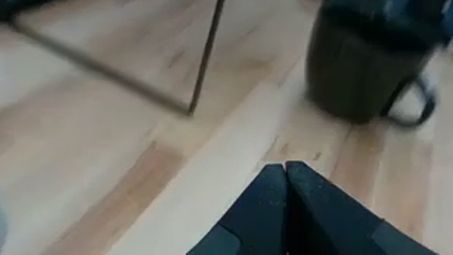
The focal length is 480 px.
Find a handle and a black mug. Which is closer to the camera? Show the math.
Handle: at (405, 123), depth ≈ 45.6 cm
Black mug: at (369, 50), depth ≈ 39.1 cm
Comparison: 39.1 < 45.6
Closer: black mug
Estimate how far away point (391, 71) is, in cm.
40.2
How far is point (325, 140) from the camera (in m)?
0.418
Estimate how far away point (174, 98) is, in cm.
41.1
